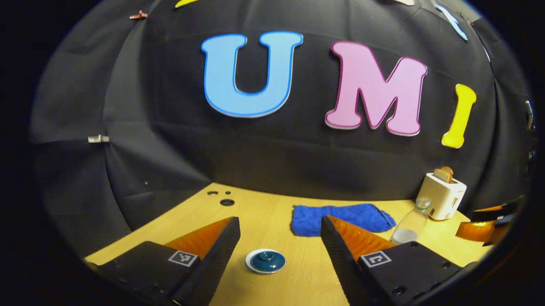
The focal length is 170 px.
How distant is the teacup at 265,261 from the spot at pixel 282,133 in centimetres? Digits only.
41.1
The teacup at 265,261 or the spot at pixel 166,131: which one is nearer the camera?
teacup at 265,261
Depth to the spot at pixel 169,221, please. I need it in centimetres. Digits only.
41.1
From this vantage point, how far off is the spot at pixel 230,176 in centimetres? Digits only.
66.7
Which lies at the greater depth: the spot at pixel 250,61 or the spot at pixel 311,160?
spot at pixel 311,160
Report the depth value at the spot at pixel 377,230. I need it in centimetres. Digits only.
39.8
